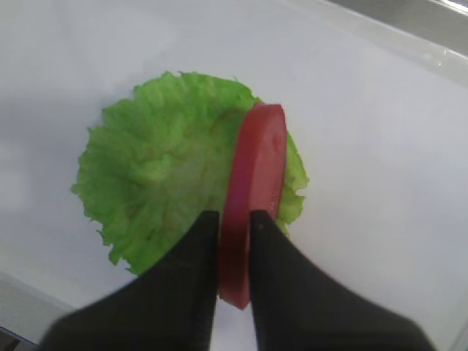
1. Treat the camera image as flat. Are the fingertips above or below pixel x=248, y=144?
below
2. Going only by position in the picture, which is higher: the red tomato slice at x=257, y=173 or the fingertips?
the red tomato slice at x=257, y=173
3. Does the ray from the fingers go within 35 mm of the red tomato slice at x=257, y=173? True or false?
true
